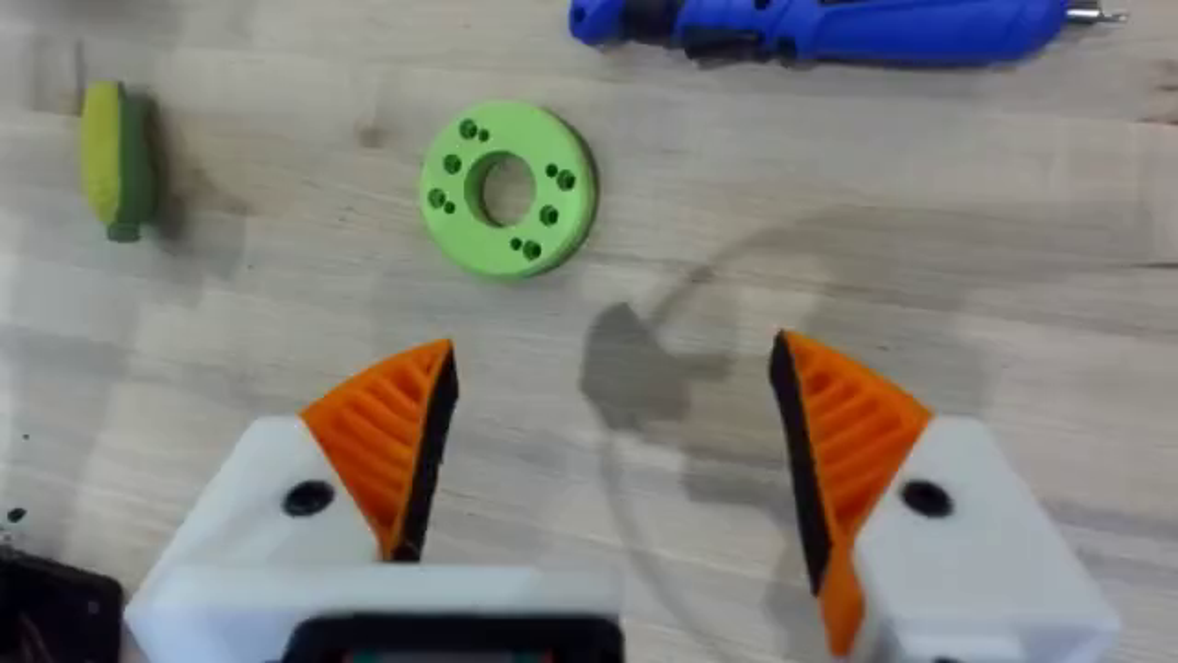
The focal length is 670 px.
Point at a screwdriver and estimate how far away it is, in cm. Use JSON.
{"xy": [829, 28], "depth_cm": 28.0}
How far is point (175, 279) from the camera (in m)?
0.405
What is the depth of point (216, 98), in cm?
39.0
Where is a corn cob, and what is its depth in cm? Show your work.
Location: (116, 155)
Edges: (114, 83), (121, 241)
Span in pixels = sqrt((121 - 114)**2 + (241 - 83)**2) = 158 px
Actual span ~ 9.1 cm
Depth = focal length * actual span / span in pixels = 670 * 9.1 / 158 = 38.6 cm
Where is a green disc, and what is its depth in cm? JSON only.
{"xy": [510, 190], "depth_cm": 35.2}
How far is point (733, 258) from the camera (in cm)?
33.1
